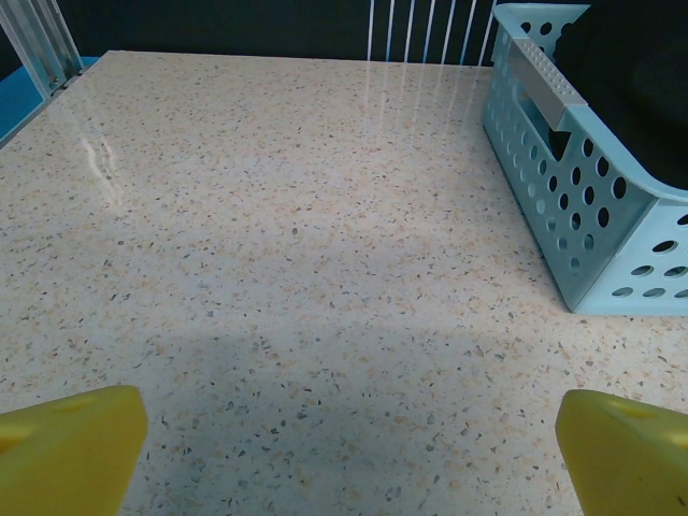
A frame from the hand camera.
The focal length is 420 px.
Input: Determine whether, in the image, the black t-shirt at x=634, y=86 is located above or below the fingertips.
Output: In the image, the black t-shirt at x=634, y=86 is above the fingertips.
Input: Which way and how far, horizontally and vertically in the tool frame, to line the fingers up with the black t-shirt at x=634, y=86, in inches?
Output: Move the gripper 5.2 inches right and 2.2 inches up.
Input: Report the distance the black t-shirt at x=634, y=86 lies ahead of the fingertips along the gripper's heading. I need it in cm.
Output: That'd be 14.3 centimeters.
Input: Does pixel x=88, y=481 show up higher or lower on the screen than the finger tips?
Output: Pixel x=88, y=481 is lower in the image.
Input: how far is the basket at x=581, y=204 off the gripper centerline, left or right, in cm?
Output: Looks like 10.5 centimeters right.
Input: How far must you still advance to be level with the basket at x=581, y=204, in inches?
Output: 4.5 inches forward.
